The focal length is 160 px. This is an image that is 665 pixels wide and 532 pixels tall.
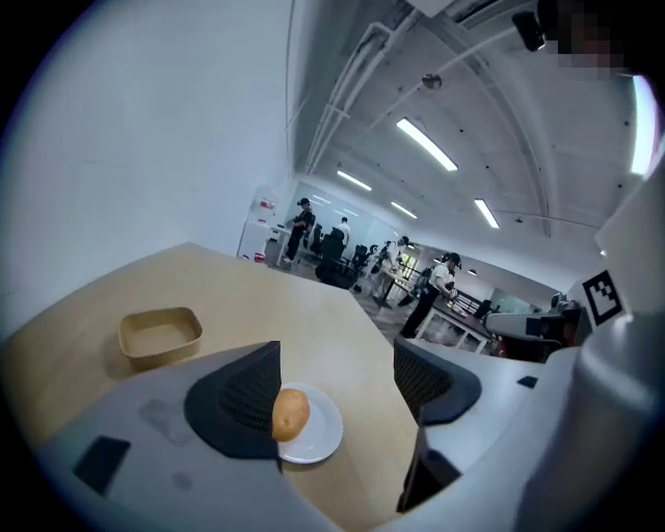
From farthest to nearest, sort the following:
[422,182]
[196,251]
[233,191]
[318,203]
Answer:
[318,203] → [422,182] → [233,191] → [196,251]

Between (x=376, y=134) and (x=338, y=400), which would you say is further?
(x=376, y=134)

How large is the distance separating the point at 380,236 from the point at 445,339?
386.9 centimetres

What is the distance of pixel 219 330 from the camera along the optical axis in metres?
0.310

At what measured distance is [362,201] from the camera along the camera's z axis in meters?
5.160

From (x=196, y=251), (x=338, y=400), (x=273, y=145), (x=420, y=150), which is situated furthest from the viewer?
(x=420, y=150)

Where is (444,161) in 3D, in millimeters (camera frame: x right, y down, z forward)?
(1655, -1569, 1797)

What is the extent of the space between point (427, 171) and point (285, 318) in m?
4.616

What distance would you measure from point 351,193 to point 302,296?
16.880 ft

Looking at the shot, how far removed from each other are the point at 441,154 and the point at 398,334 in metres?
2.805

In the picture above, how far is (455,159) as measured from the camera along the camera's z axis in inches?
92.84

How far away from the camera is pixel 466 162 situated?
7.368 feet

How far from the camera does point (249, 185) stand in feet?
4.412

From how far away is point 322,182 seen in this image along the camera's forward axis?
4.801 meters

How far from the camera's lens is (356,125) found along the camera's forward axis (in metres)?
2.773

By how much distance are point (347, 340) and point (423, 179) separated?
15.984ft

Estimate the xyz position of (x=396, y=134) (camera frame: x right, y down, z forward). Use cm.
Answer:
(131.7, -276.1, 257.8)

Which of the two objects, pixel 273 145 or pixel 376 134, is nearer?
pixel 273 145

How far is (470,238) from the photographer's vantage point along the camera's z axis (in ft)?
12.284

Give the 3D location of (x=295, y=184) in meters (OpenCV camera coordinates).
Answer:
(-1.222, -2.658, 4.673)

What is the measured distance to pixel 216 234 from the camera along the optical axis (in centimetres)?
101.0

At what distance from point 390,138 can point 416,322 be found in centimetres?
375.8

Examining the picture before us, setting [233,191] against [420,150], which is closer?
[233,191]
